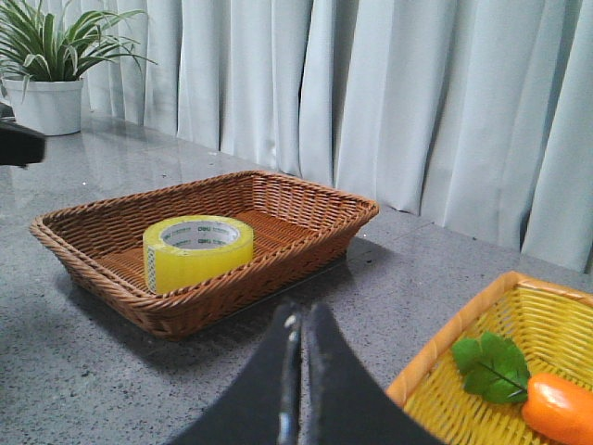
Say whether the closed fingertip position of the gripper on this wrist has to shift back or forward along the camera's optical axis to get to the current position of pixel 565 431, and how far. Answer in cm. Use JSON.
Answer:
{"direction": "forward", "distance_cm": 17.6}

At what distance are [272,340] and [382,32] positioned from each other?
682 millimetres

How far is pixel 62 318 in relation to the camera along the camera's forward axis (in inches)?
16.70

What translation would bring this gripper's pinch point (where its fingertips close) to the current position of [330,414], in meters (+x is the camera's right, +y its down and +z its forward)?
(0.004, -0.001, -0.048)

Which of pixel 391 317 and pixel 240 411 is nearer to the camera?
pixel 240 411

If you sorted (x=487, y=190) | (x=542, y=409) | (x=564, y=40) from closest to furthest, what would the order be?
(x=542, y=409) → (x=564, y=40) → (x=487, y=190)

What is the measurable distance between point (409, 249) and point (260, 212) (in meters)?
0.221

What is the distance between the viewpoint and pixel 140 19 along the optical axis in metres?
1.165

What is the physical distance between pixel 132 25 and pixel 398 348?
3.705 ft

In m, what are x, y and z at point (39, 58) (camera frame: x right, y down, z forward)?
(-0.575, -0.340, 1.010)

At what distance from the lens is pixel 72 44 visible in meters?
1.050

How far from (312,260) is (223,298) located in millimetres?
136

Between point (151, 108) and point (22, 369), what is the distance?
3.270ft

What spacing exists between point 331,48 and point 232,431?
770mm

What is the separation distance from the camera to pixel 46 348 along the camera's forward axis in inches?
15.09

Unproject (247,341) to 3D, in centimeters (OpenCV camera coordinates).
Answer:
(-4.7, 11.4, 40.5)

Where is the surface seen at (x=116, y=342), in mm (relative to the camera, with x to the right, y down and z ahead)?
(-159, 112, 394)

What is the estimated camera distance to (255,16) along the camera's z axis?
88.5cm

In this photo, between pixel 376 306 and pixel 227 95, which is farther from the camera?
pixel 227 95

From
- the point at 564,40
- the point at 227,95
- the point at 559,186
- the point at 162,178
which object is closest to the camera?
the point at 564,40

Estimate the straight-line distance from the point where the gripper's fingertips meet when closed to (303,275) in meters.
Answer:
0.398

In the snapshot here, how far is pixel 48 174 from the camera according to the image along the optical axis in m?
0.830

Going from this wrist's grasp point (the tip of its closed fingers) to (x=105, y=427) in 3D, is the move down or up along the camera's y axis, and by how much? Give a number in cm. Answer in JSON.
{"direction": "down", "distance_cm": 11.3}

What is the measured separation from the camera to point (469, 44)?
62.8 cm

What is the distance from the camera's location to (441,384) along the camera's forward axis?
29.9 centimetres

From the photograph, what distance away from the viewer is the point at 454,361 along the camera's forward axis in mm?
314

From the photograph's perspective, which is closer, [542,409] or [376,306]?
[542,409]
